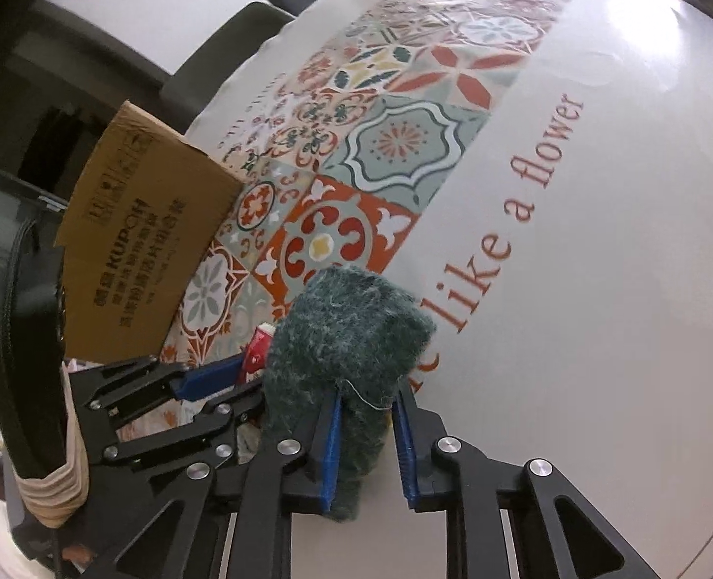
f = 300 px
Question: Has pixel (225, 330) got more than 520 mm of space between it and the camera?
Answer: No

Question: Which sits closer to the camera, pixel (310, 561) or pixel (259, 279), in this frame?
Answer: Pixel (310, 561)

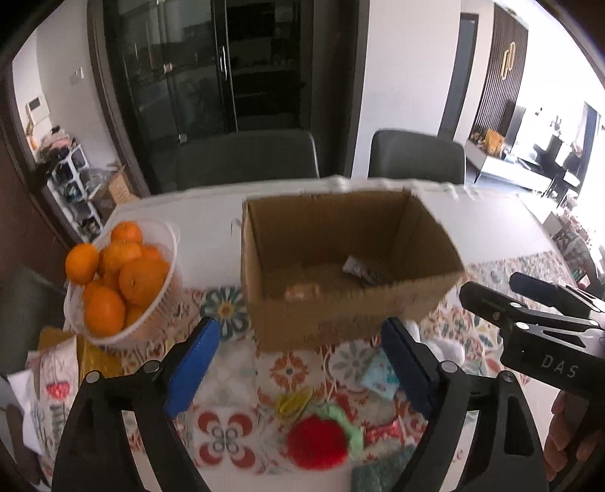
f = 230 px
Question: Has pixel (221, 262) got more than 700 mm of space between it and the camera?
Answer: No

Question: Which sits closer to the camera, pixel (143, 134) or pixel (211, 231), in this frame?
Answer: Pixel (211, 231)

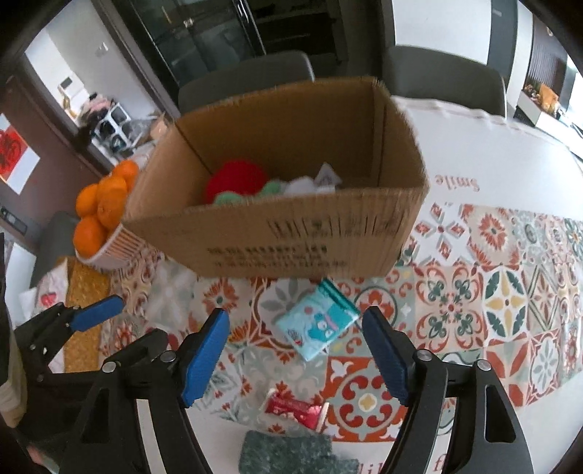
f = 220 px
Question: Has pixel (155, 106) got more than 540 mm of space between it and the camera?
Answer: Yes

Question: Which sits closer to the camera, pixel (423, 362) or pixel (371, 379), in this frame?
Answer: Pixel (423, 362)

